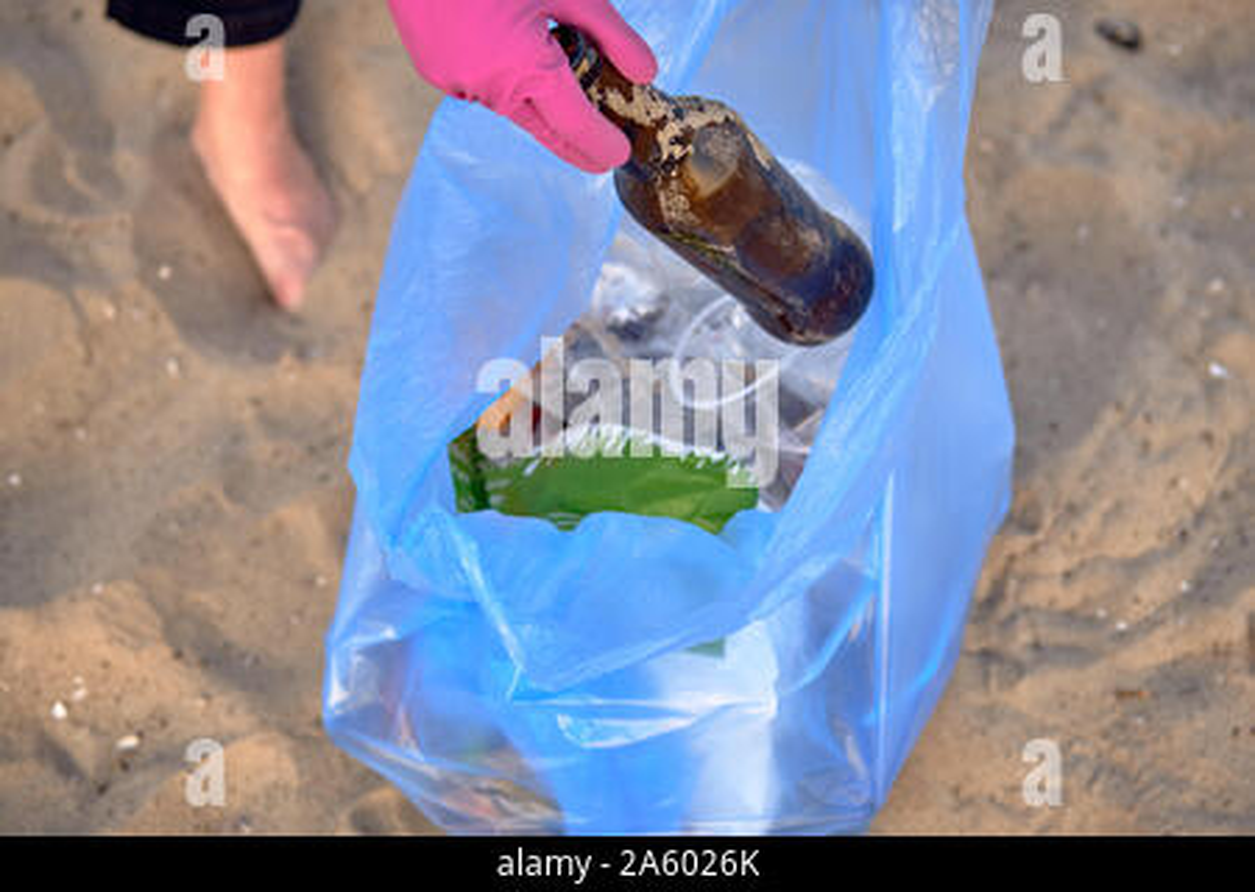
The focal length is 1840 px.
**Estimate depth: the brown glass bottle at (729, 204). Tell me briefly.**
Roughly 0.87 m from the viewpoint.

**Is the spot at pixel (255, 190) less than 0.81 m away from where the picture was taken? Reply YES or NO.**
NO

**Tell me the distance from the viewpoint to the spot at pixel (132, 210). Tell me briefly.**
Somewhere near 1.27 m.

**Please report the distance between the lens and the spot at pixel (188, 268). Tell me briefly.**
1.27 m.

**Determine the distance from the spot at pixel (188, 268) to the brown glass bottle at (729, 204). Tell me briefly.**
About 0.53 m apart.

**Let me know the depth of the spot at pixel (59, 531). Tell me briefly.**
Somewhere near 1.19 m.

